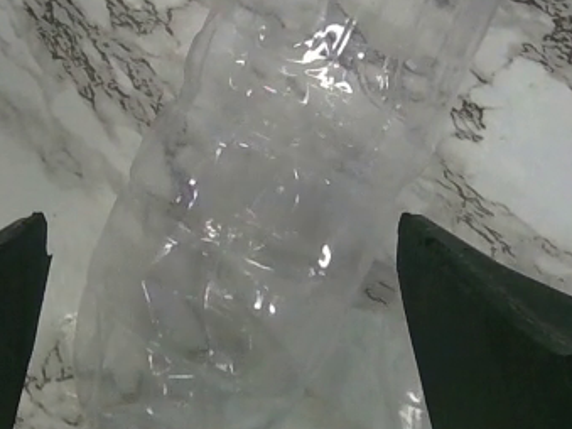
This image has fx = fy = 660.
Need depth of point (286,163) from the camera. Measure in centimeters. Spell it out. twenty centimetres
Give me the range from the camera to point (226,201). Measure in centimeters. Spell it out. twenty centimetres
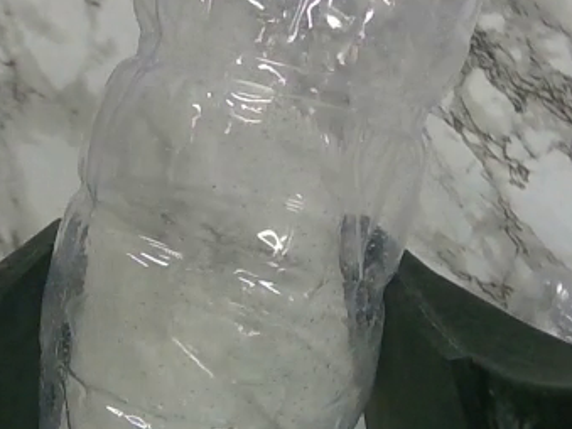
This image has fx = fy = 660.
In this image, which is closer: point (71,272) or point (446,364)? point (446,364)
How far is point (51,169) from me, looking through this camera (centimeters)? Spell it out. thirty-nine centimetres
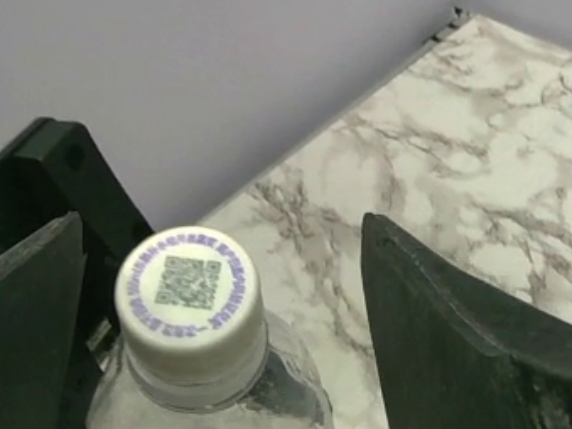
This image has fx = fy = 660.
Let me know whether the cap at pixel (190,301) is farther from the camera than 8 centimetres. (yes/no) yes
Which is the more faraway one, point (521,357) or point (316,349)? point (316,349)
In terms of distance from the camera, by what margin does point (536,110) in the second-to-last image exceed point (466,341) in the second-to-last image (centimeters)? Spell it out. twenty-eight centimetres
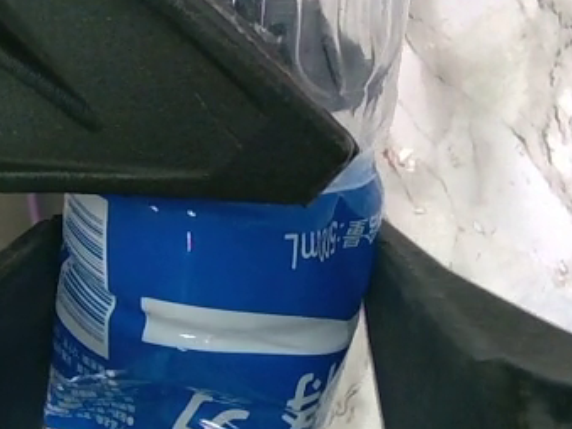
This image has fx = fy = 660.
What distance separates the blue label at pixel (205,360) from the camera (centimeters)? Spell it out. twelve centimetres
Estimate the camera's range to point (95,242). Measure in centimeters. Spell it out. eleven centimetres
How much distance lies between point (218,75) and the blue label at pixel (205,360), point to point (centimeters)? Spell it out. five centimetres
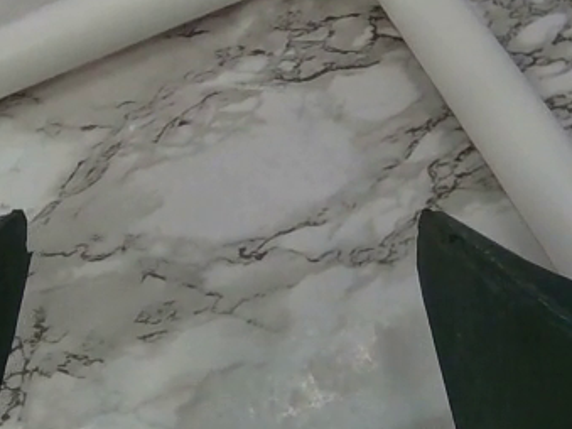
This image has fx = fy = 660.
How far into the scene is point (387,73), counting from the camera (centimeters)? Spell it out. twenty-five centimetres
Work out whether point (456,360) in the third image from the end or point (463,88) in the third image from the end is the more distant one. point (463,88) in the third image from the end
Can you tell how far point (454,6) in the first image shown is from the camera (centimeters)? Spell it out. twenty centimetres
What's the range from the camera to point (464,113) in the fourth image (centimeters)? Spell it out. thirty-six centimetres
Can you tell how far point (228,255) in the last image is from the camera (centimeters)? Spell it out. twenty-two centimetres
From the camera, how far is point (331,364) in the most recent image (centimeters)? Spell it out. twenty-one centimetres
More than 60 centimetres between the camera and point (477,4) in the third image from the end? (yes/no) yes
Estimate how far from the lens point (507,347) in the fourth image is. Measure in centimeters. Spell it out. eight centimetres
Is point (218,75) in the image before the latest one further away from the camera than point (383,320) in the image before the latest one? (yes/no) no
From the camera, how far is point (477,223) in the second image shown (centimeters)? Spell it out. thirty-six centimetres
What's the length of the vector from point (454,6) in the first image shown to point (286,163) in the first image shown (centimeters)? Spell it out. seven centimetres
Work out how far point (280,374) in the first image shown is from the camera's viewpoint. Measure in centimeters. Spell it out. twenty centimetres
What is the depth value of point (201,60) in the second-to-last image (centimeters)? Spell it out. nine centimetres
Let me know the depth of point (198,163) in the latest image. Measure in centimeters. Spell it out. twenty-four centimetres
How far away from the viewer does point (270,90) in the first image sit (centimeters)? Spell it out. twenty centimetres
